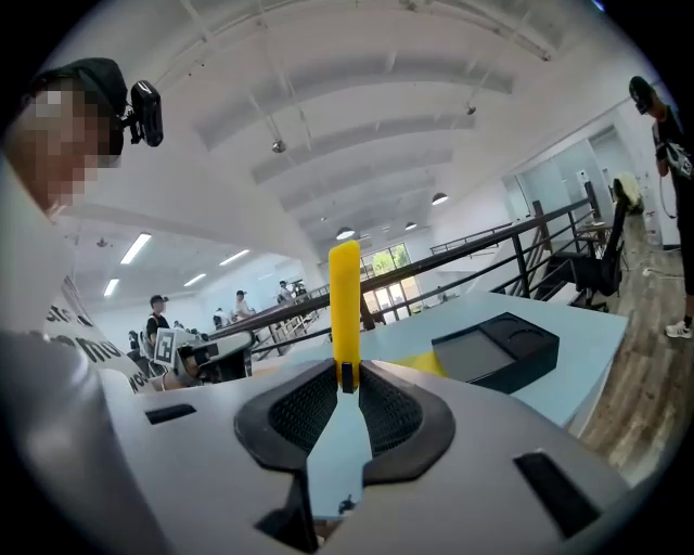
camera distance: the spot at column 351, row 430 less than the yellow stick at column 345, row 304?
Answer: no
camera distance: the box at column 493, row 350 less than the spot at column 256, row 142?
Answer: yes
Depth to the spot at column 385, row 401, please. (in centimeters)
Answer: 7.3 cm
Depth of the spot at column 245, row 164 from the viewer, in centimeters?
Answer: 254.9 cm
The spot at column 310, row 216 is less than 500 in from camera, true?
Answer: yes
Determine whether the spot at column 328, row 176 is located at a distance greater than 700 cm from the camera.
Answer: no
